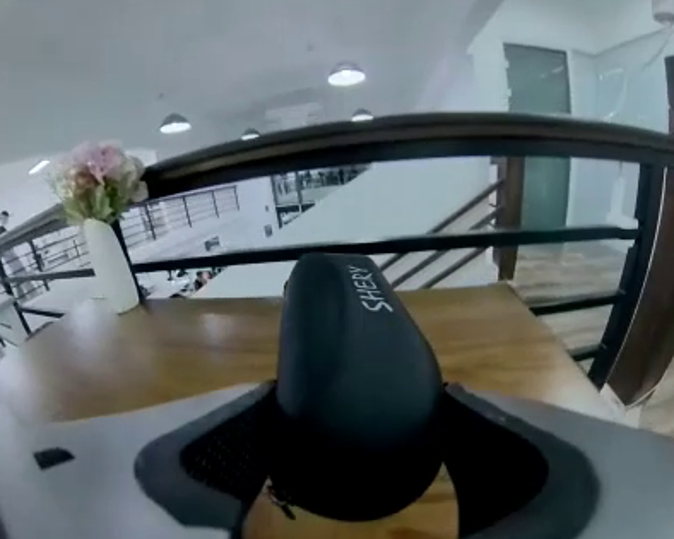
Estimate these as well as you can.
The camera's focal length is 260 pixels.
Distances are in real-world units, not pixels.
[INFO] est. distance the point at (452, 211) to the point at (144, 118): 6.0 meters
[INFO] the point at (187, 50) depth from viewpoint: 2.9 meters
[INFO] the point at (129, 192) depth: 0.4 meters
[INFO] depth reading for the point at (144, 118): 4.2 meters
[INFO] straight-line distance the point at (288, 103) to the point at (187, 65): 2.3 meters
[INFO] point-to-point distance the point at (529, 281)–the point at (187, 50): 5.3 meters
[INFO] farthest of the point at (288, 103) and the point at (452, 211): the point at (288, 103)
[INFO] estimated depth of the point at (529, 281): 1.8 meters
